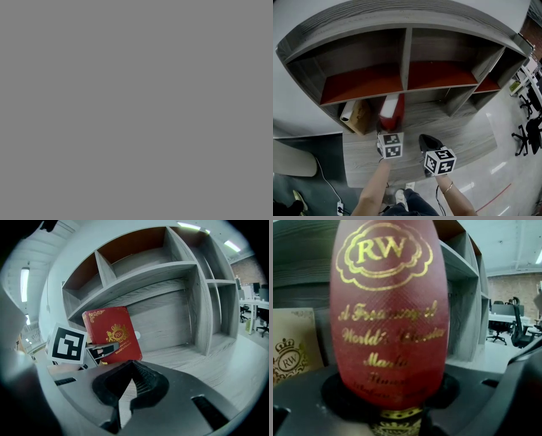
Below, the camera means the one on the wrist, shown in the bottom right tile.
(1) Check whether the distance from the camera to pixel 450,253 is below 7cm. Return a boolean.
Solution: false
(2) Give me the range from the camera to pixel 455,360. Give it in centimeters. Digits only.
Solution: 35.2
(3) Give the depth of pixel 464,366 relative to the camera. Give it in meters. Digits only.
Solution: 0.305
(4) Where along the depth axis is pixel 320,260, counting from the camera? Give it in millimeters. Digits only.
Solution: 86
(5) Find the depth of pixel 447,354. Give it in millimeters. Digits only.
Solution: 403
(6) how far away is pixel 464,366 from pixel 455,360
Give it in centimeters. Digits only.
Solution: 5.0
